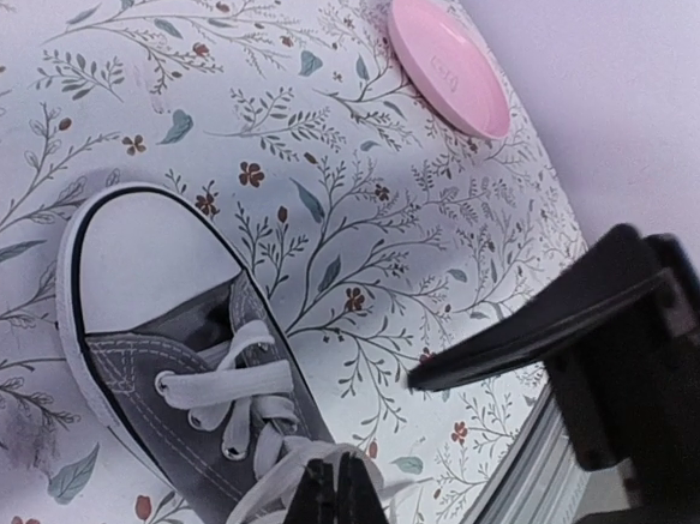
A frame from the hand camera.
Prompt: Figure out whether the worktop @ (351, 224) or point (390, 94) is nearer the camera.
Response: the worktop @ (351, 224)

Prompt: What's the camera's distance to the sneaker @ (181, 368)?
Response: 0.124 m

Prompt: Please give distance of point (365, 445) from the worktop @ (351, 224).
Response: 0.137 m

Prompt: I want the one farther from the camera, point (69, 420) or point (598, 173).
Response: point (598, 173)

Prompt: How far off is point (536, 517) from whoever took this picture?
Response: 0.314 m

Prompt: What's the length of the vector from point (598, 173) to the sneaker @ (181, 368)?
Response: 0.681 m

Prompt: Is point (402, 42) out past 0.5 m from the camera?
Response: nope

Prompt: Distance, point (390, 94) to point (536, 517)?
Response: 0.420 m

